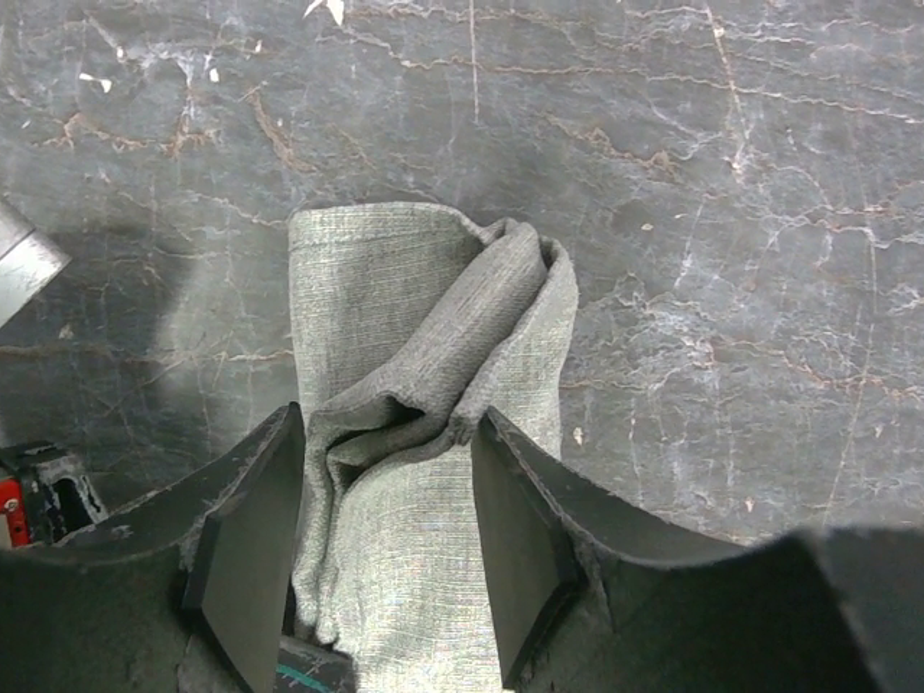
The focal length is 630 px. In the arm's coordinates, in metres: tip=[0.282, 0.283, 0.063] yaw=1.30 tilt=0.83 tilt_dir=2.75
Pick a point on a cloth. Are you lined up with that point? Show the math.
Cloth: pixel (433, 296)
Where the gripper would land, going straight down: (378, 406)
Offset right in the picture ≈ 0.019 m
Offset up in the picture ≈ 0.030 m
Picture right, in the arm's axes = (cos(yaw), sin(yaw)) = (cos(1.30), sin(1.30)) = (0.267, 0.964)
Picture up, in the arm's axes = (-sin(yaw), cos(yaw)) = (-0.964, 0.267)
Move = offset right * picture right + offset up * picture up = 0.019 * (0.267, 0.964) + 0.030 * (-0.964, 0.267) = (-0.024, 0.026) m
Goal = tip + move = (0.282, 0.283) + (-0.024, 0.026) = (0.258, 0.309) m
Distance to move = sqrt((-0.024)^2 + 0.026^2) = 0.035 m
Lined up (within 0.02 m)? 0.035 >= 0.02, so no
